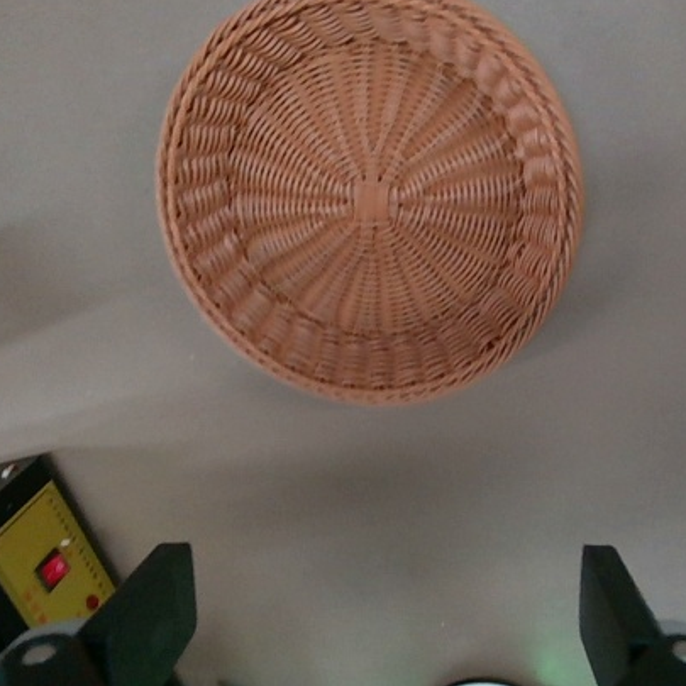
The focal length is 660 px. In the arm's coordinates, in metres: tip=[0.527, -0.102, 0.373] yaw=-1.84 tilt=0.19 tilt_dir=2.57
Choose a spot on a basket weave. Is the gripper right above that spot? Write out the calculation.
Basket weave: at (371, 190)
Going straight down, the gripper lands at: (449, 252)
Offset right in the picture ≈ -0.057 m
Offset up in the picture ≈ 0.046 m
Picture right, in the arm's axes = (cos(yaw), sin(yaw)) = (cos(-1.84), sin(-1.84)) = (-0.266, -0.964)
Picture up, in the arm's axes = (-sin(yaw), cos(yaw)) = (0.964, -0.266)
Move = offset right × picture right + offset up × picture up = -0.057 × (-0.266, -0.964) + 0.046 × (0.964, -0.266) = (0.060, 0.043) m
New position = tip + move = (0.527, -0.102) + (0.060, 0.043) = (0.587, -0.059) m
Distance to move = √(0.060² + 0.043²) = 0.074 m
Lined up (within 0.02 m)? 0.074 ≥ 0.02, so no
